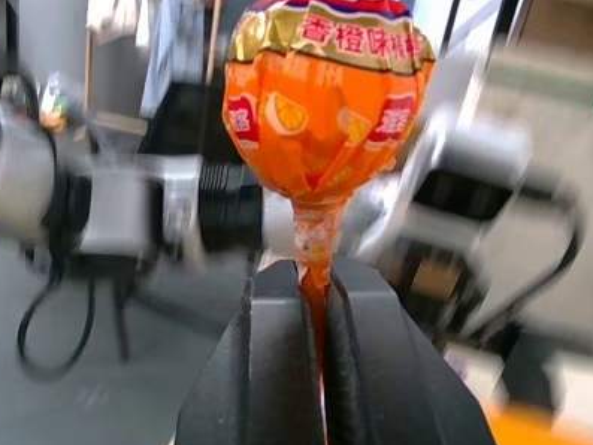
Give the depth of the spot at pixel (447,245) relative to the camera. Give it in metres.
Answer: Approximately 0.270 m.
distance camera the lollipop at (326,90)
Give it in metres.
Answer: Depth: 0.084 m.
am i right that the spot at pixel (375,99) is further from camera than the spot at pixel (268,396)
Answer: yes
